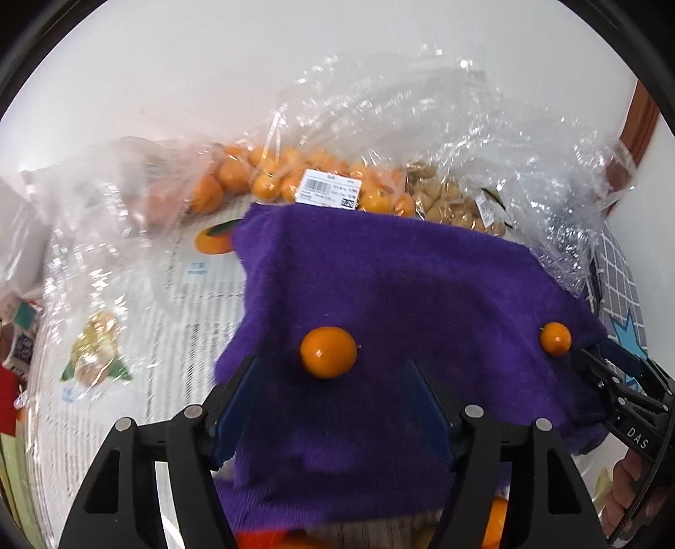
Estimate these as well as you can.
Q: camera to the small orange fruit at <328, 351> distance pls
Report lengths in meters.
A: 0.143 m.
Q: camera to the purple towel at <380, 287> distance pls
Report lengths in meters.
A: 0.202 m.
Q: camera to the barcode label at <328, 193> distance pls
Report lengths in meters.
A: 0.232 m.
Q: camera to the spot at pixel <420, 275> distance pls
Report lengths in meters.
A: 0.214 m.
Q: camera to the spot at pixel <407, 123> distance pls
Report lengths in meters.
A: 0.227 m.
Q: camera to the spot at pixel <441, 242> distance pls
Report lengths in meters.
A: 0.212 m.
